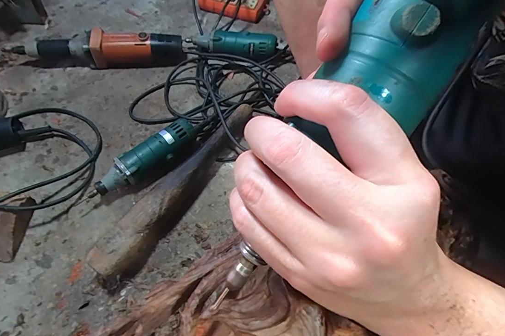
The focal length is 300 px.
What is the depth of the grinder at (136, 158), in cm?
53.3
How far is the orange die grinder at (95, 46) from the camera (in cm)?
68.4
